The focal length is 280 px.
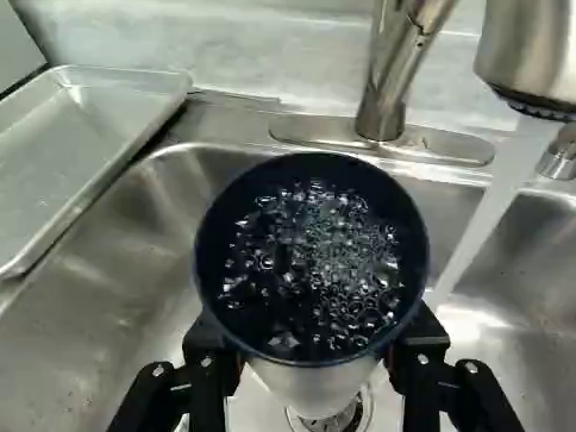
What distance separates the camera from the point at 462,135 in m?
0.33

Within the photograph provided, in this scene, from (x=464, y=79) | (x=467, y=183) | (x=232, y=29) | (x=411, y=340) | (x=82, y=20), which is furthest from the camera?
(x=82, y=20)

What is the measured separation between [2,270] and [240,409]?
290 mm

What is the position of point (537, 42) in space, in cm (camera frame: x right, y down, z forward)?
(6.8, -4.7, 7.4)

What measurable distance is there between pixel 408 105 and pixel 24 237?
44.2 cm

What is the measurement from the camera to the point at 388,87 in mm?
265

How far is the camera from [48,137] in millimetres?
392

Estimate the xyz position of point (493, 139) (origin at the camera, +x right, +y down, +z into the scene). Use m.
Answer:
(0.248, -0.092, 0.332)

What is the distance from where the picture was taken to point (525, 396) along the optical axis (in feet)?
1.02

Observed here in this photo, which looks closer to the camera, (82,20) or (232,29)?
(232,29)

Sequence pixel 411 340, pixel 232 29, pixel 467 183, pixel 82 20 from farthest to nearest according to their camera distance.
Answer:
pixel 82 20
pixel 232 29
pixel 467 183
pixel 411 340

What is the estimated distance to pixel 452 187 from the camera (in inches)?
11.85

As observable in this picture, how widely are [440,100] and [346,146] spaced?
147 millimetres

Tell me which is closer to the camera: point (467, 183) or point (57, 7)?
point (467, 183)

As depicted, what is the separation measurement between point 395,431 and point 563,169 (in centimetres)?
35.7

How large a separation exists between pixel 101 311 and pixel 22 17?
0.45 metres

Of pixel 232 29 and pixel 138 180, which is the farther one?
pixel 232 29

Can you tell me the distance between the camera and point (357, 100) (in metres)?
0.39

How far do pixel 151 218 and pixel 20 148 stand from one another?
0.18m

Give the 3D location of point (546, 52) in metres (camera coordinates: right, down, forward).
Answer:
(0.069, -0.044, 0.073)

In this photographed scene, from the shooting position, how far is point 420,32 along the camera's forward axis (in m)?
0.20

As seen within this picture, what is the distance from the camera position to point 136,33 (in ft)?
1.38

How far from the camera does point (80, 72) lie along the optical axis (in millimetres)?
463
